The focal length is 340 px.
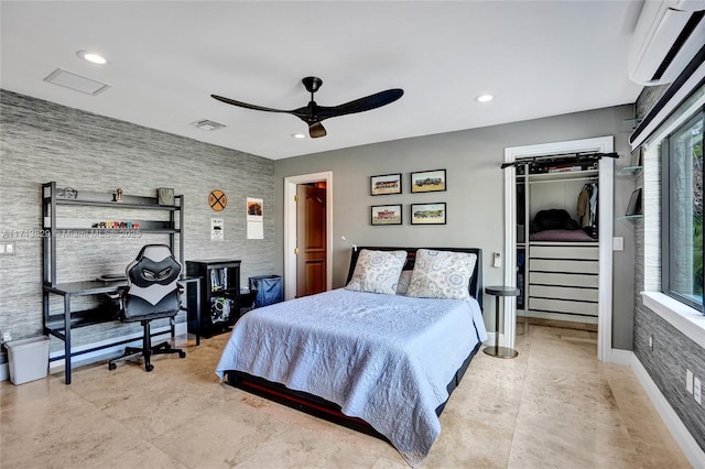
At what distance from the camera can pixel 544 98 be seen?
10.0 feet

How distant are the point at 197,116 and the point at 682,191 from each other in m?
4.11

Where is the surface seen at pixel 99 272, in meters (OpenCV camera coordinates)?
(-2.59, 0.39, 3.53)

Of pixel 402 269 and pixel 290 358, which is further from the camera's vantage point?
pixel 402 269

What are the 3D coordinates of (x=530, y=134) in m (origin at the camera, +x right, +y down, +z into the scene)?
(1.86, -1.04, 3.61)

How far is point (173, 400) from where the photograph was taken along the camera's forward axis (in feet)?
8.33

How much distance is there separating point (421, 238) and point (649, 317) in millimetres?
2218

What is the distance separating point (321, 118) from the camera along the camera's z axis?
2.61m

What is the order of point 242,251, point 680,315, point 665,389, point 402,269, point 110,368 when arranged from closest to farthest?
point 680,315 → point 665,389 → point 110,368 → point 402,269 → point 242,251

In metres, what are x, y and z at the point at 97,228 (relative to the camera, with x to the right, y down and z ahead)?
(-2.56, -0.06, 3.46)

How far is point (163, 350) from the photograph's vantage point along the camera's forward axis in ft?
11.2

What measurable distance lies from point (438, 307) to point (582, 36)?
2154 mm

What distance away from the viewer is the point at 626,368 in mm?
3115

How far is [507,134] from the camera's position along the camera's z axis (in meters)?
3.71

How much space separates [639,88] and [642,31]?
1.35 meters

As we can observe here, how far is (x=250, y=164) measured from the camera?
5.15 meters

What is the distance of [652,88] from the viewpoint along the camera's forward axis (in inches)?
103

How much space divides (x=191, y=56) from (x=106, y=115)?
1823mm

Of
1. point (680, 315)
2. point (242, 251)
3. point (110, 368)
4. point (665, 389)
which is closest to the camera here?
point (680, 315)

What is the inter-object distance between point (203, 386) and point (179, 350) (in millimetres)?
827

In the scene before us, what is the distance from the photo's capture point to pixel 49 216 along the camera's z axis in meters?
3.12

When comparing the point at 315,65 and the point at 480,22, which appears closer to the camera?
the point at 480,22

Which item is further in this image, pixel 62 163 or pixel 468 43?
pixel 62 163
